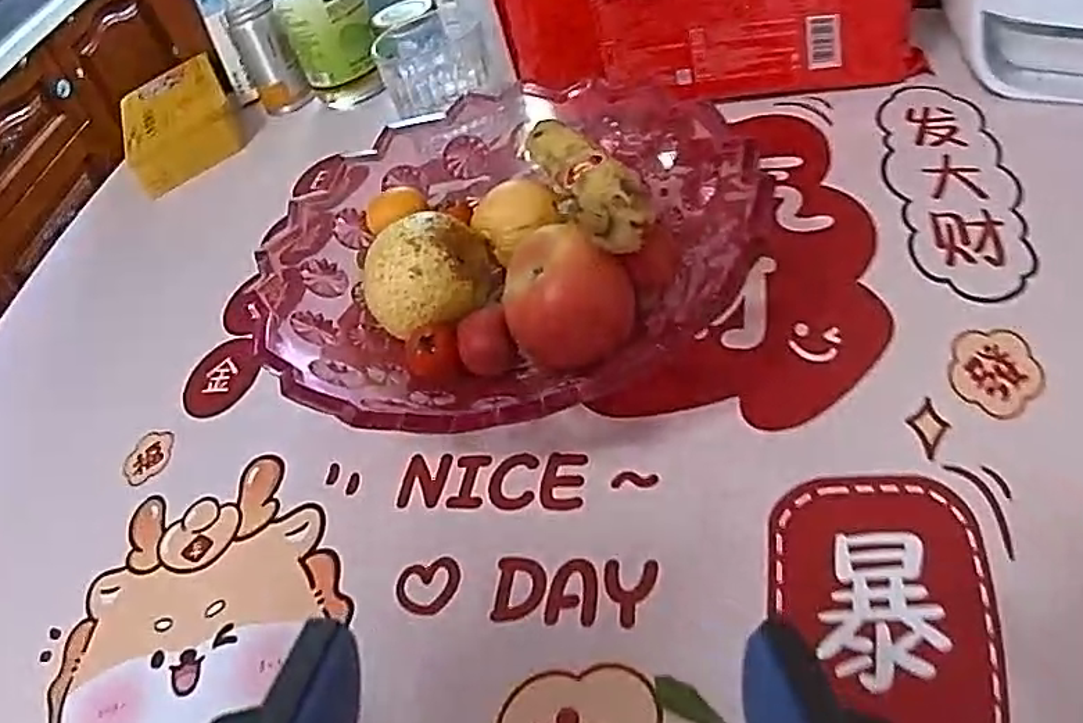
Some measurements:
Operator: Moving leftward in the image from the spotted banana, is the gripper heading toward or away from the rough yellow-green pear?
Robot: toward
Operator: If a robot used the spotted banana's position as its estimate of where the rough yellow-green pear is, which way would that estimate be off in the image, left or right?
Robot: right
